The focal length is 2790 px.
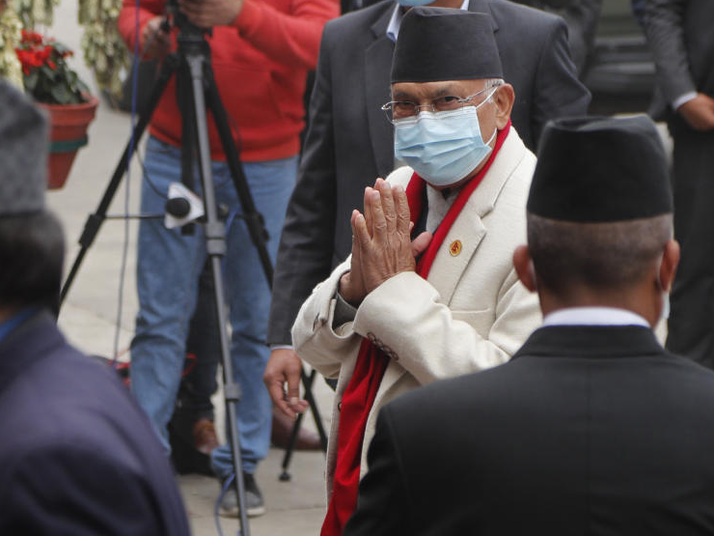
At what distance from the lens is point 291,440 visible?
950cm

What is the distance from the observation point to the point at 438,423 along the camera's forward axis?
3.51m

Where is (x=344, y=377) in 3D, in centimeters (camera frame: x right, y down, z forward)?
(-2, 22, 556)

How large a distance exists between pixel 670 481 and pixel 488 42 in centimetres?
239

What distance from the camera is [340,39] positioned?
23.3 feet

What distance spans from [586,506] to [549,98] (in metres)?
3.51

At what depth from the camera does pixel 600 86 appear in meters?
17.9

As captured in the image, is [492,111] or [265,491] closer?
[492,111]

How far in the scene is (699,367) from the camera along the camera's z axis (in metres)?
3.65

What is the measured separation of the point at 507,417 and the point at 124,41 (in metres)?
5.76

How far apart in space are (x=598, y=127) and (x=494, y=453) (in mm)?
563

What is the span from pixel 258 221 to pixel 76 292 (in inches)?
247

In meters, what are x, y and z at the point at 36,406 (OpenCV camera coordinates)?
(-0.32, 0.14, 2.78)

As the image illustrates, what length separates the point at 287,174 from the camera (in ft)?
30.1

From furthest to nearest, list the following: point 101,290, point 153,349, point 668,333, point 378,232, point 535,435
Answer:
point 101,290 > point 668,333 > point 153,349 > point 378,232 > point 535,435

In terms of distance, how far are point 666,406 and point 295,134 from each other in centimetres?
582

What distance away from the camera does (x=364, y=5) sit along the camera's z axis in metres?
9.85

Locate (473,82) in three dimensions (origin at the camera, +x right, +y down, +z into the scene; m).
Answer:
(0.24, -0.37, 5.63)

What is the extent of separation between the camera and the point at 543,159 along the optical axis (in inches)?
152

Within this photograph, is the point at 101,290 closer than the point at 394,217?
No

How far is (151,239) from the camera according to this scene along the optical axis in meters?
8.92

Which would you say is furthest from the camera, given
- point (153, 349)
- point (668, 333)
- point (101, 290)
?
point (101, 290)
